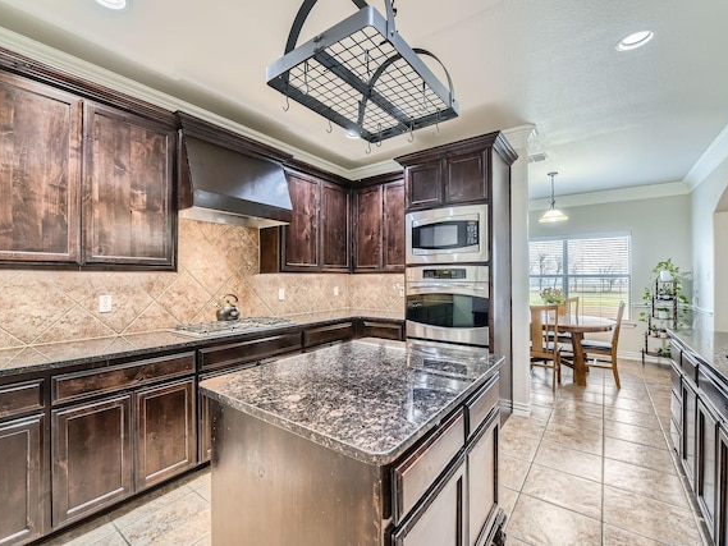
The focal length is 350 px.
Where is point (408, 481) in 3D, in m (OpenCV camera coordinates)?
(0.12, 0.59, 0.99)

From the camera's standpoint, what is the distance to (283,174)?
10.8ft

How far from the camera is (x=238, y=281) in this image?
3.36 m

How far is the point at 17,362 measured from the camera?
1.69 m

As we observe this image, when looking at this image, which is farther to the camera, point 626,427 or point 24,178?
point 626,427

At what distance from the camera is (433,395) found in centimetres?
128

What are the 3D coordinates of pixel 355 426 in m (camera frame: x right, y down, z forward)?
(-0.03, 0.45, 1.02)

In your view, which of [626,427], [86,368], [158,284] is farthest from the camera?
[626,427]

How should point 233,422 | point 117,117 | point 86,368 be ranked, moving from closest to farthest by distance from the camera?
point 233,422, point 86,368, point 117,117

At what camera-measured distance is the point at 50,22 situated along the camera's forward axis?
1.87m

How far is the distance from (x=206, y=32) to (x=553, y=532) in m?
3.45

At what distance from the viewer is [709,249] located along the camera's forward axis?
4.40 metres

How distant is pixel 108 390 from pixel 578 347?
192 inches

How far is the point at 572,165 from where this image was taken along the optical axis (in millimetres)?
4645

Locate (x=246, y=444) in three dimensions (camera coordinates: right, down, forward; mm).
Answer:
(-423, 613, 1227)

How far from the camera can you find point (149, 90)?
252cm

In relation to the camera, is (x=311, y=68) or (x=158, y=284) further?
(x=158, y=284)

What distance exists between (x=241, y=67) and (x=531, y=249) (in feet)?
20.1

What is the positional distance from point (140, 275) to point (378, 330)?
2.35m

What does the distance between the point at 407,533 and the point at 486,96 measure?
9.70 feet

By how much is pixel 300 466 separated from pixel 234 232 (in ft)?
8.83

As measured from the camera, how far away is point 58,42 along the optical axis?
2.04 meters

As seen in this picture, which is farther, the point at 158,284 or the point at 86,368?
the point at 158,284
